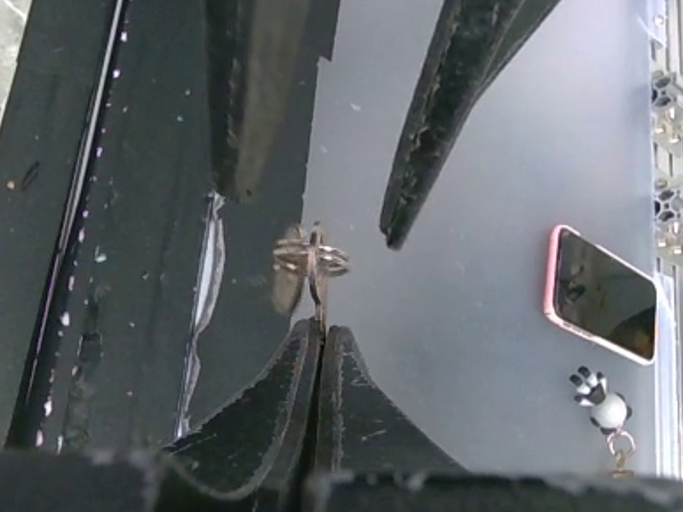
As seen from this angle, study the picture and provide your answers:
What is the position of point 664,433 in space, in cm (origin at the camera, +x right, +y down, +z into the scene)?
(28.2, 15.5, 59.3)

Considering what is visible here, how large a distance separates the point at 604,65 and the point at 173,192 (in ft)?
1.484

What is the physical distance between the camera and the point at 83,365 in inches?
12.10

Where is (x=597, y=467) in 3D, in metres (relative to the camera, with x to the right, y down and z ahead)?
(0.197, 0.162, 0.523)

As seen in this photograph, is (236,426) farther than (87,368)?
No

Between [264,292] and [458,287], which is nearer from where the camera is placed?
[264,292]

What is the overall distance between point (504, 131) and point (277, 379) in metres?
0.445

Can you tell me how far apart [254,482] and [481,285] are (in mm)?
418

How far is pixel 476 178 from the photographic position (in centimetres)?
48.8

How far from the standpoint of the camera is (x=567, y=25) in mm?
597

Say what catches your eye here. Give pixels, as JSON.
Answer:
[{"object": "key", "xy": [310, 257]}]

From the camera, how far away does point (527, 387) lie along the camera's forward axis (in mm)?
487

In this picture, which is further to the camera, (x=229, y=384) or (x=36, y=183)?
(x=229, y=384)

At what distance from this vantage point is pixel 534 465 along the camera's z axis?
0.479 m

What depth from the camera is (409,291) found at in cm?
43.1

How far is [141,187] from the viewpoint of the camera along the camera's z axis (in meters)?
0.336

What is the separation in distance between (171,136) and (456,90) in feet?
0.908

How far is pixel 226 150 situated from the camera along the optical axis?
0.352 ft
